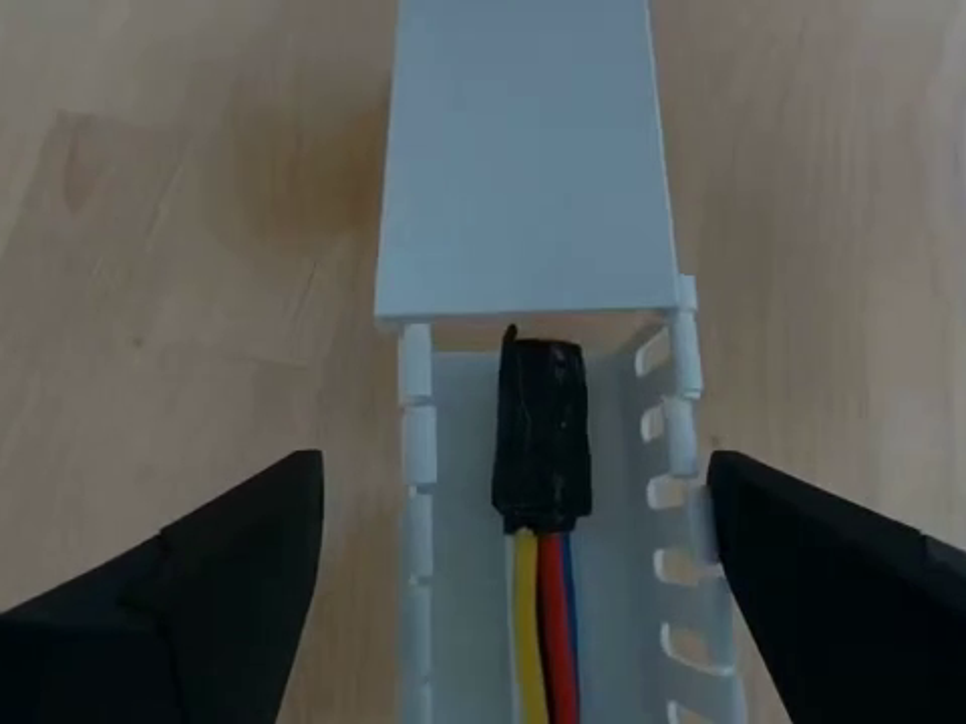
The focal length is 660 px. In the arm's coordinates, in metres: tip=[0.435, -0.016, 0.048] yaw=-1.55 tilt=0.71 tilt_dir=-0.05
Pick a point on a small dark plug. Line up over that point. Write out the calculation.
Small dark plug: at (542, 435)
Spot straight below the gripper: (510, 477)
Error right in the image ~ 0.005 m
Error up in the image ~ 0.007 m
Image right, in the arm's axes = (cos(yaw), sin(yaw)) = (cos(-1.55), sin(-1.55)) = (0.021, -1.000)
Image up, in the arm's axes = (-sin(yaw), cos(yaw)) = (1.000, 0.021)
Move = error right * image right + error up * image up = 0.005 * (0.021, -1.000) + 0.007 * (1.000, 0.021) = (0.007, -0.005) m
New position = tip + move = (0.435, -0.016) + (0.007, -0.005) = (0.442, -0.021) m
Length of the move = sqrt(0.007**2 + (-0.005)**2) = 0.009 m
Lined up to begin with (within 0.02 m)? 0.009 < 0.02, so yes
